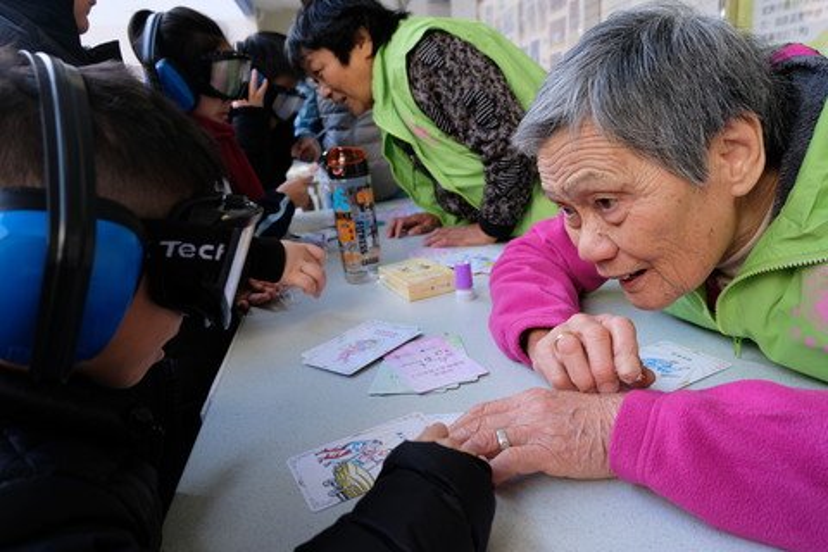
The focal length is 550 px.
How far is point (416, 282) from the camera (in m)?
1.273
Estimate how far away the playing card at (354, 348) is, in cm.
100.1
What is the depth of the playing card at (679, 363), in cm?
80.4
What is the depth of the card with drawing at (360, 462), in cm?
66.3
